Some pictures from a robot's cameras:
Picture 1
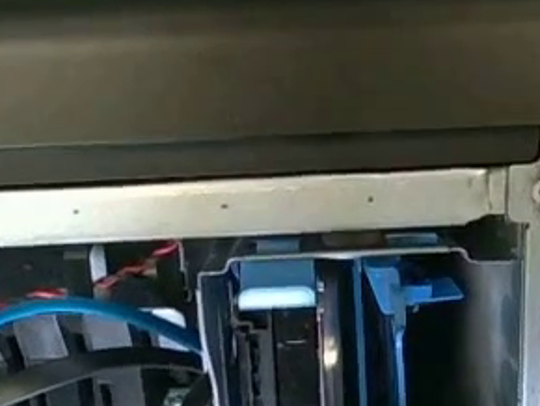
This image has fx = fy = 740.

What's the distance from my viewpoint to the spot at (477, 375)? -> approx. 19.5cm
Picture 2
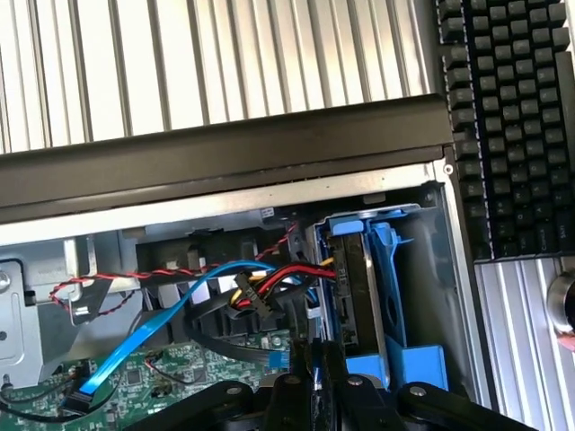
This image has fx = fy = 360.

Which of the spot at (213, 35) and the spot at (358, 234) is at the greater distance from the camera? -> the spot at (213, 35)
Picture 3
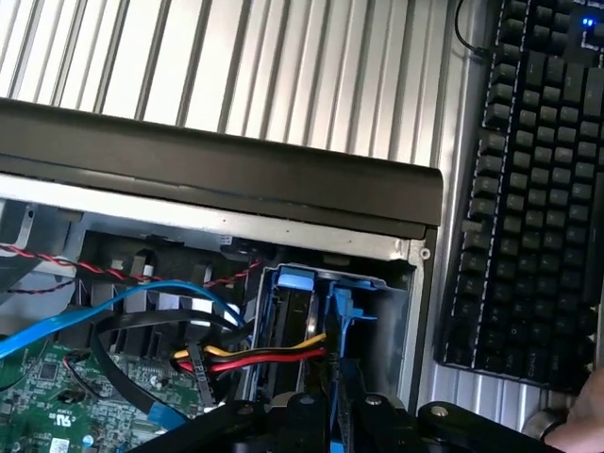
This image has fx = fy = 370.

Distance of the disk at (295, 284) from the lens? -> approx. 16.9cm
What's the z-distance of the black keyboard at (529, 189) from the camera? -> approx. 31.7cm
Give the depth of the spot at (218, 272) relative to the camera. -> approx. 22.6cm
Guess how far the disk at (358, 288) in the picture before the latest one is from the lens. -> approx. 19.1cm
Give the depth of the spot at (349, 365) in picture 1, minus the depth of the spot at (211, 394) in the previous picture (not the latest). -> 8.9cm
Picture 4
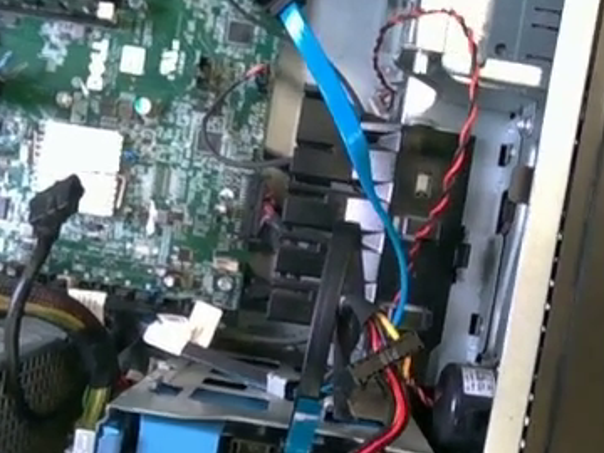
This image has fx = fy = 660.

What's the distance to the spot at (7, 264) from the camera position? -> approx. 35.2cm
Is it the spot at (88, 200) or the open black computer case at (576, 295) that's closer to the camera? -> the open black computer case at (576, 295)
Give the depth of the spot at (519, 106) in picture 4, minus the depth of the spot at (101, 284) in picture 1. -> 4.8cm
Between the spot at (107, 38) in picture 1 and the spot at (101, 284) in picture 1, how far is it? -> approx. 9.1cm
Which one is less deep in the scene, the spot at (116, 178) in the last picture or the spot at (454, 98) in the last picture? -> the spot at (454, 98) in the last picture
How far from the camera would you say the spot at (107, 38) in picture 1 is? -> approx. 13.9cm
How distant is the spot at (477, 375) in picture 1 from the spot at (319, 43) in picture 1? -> approx. 10.7cm
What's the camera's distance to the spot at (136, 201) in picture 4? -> approx. 35.4cm
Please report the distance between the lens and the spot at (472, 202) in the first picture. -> approx. 13.9cm
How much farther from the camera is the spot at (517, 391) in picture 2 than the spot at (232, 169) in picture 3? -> 17.4cm
